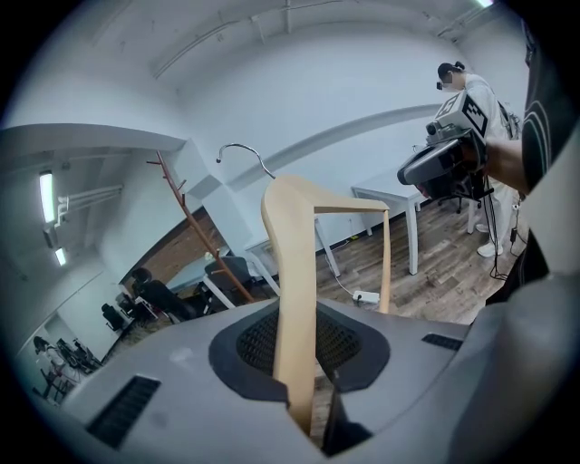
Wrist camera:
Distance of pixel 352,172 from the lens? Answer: Depth: 1548 millimeters.
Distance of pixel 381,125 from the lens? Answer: Depth: 1307 millimeters.
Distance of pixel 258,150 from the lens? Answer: Depth: 1382 millimeters.
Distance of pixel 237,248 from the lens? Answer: Depth: 1736 millimeters.
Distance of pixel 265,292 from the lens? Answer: Depth: 1669 millimeters.
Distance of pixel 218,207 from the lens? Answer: Depth: 1548 millimeters.
